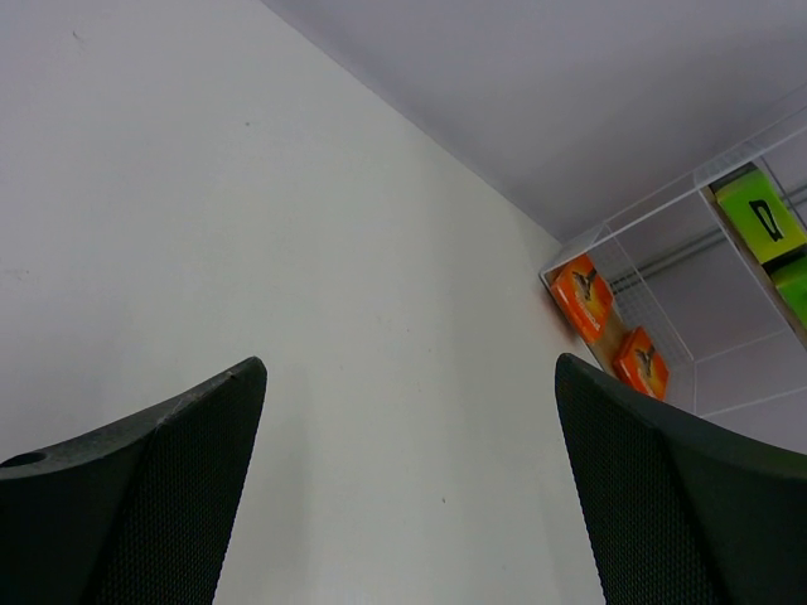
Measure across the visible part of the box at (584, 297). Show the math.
Actual size ≈ 10.9 cm
Opposite edges: (564, 267), (604, 326)
Apparent size = √((604 - 564)² + (326 - 267)²) = 71 px
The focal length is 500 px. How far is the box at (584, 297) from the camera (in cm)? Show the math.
Distance = focal length × actual size / apparent size = 500 × 10.9 / 71 = 76.8 cm
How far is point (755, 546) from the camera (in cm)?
6.2
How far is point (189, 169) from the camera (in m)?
0.363
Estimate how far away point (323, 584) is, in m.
0.293
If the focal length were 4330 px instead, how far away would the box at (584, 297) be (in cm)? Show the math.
Distance = focal length × actual size / apparent size = 4330 × 10.9 / 71 = 664.7 cm
